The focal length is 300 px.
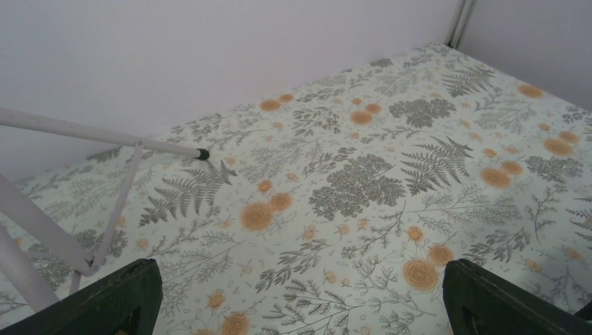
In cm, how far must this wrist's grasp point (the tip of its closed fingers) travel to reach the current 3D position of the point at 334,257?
29.4

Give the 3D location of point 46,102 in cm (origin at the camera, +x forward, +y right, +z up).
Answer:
(43.8, -36.7, 9.4)

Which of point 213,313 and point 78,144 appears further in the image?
point 78,144

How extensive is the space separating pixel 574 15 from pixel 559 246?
481 mm

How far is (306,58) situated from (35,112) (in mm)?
463

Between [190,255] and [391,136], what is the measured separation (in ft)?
1.23

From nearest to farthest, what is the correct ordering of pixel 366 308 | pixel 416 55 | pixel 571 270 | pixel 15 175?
pixel 366 308
pixel 571 270
pixel 15 175
pixel 416 55

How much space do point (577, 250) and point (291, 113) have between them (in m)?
0.47

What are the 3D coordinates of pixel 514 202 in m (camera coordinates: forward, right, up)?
(0.424, 0.308, -0.050)

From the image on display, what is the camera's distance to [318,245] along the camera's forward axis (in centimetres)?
38.7

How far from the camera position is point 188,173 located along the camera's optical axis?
1.582 feet

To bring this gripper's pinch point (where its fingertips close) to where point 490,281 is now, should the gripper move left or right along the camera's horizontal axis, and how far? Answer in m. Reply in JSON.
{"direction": "right", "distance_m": 0.046}

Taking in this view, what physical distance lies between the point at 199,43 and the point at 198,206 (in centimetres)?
26.8

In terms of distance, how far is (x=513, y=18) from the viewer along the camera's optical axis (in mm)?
662

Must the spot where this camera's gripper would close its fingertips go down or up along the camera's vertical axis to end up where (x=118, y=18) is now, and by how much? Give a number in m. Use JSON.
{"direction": "up", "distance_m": 0.242}

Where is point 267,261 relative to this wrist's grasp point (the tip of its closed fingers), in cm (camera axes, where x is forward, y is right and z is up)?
(27.9, -3.8, -8.3)

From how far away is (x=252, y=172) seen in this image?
18.88 inches

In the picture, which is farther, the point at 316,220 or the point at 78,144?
the point at 78,144

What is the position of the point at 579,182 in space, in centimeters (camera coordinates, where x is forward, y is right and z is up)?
(44.5, 41.9, -2.4)

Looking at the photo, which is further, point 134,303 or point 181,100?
point 181,100

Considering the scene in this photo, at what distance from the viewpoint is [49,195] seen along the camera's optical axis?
1.505 ft

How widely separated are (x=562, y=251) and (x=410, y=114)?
1.008 ft

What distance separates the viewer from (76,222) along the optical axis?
42.3 centimetres

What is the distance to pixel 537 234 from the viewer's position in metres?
0.39

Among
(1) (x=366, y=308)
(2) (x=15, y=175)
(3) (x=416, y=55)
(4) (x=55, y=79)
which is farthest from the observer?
(3) (x=416, y=55)

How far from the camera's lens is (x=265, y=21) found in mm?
527

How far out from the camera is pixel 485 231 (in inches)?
15.51
